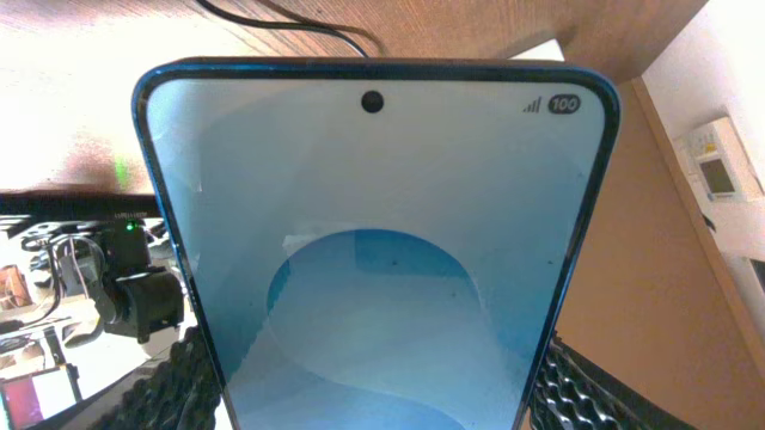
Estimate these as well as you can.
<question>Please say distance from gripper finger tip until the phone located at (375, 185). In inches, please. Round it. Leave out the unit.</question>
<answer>2</answer>
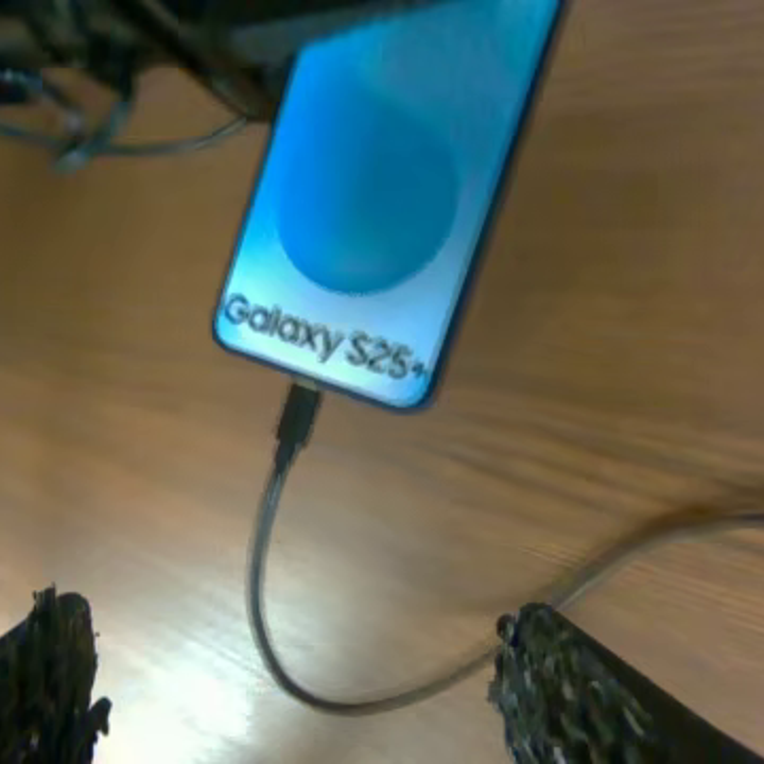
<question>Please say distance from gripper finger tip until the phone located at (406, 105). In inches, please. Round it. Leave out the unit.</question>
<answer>6</answer>
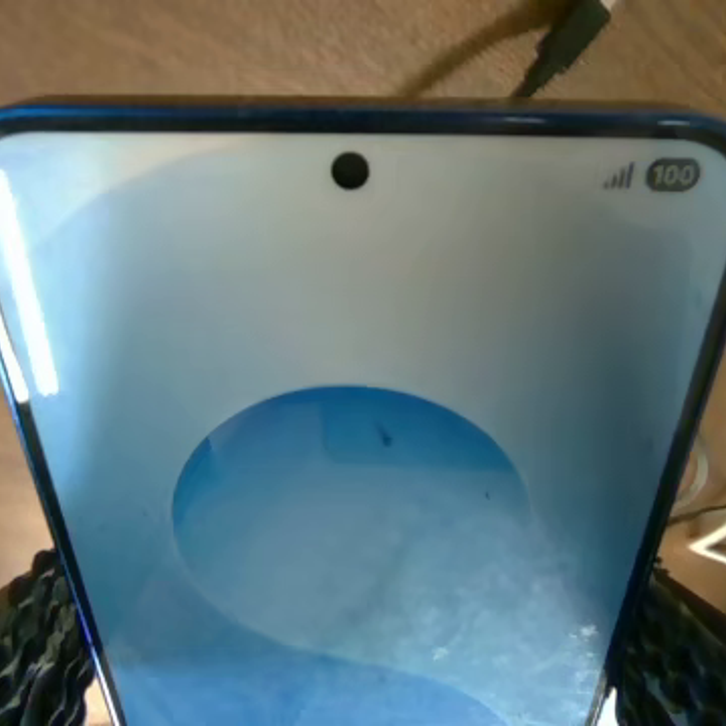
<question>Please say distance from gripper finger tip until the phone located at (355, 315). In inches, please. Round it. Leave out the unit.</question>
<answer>2</answer>
